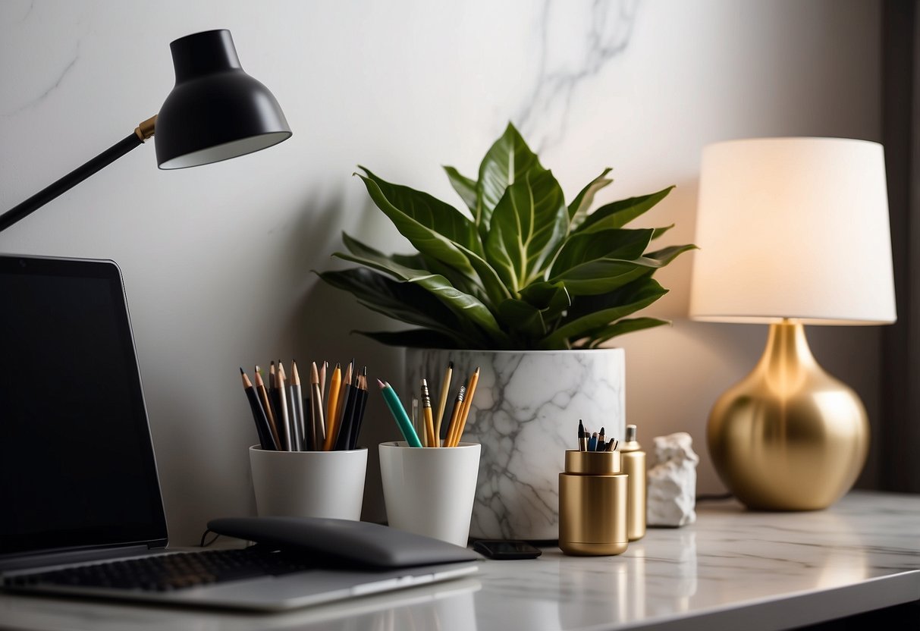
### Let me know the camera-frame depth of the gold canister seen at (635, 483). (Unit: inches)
59.6 inches

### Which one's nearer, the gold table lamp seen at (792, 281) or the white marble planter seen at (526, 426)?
the white marble planter

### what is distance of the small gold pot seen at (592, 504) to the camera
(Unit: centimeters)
141.8 centimeters

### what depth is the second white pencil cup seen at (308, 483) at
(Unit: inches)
54.3 inches

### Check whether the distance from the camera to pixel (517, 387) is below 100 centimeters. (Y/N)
N

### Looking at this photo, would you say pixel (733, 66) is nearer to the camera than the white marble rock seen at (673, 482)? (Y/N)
N

